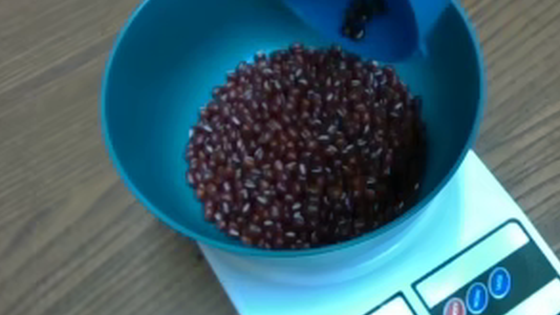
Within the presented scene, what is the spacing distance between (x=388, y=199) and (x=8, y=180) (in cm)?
23.4

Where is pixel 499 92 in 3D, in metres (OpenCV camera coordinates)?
(0.137, -0.041, 0.375)

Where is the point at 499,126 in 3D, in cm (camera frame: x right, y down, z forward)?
(13.3, -1.9, 36.4)

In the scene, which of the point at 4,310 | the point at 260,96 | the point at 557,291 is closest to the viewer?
the point at 557,291

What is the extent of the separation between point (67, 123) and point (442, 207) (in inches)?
9.37

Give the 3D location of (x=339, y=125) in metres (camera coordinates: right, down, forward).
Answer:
(0.030, -0.016, 0.312)

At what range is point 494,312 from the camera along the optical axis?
29.6cm

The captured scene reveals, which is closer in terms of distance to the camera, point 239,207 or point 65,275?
point 239,207

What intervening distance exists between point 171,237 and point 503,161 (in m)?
0.20

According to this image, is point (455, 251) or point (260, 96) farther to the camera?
point (260, 96)

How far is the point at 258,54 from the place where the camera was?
35.5 centimetres

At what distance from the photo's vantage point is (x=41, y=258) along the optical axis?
0.37m

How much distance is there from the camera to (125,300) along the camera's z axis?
35.3 cm

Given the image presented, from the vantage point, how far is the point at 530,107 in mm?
367

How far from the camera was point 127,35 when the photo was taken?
0.30 meters

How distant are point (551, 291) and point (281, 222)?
0.463 feet

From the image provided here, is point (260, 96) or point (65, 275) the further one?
point (65, 275)

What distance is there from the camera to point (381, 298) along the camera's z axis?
30.6cm

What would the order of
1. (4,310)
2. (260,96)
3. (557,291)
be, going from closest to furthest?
(557,291), (260,96), (4,310)

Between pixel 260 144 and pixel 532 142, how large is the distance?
164 mm

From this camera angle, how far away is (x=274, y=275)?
315 mm

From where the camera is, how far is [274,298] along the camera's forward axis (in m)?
0.32
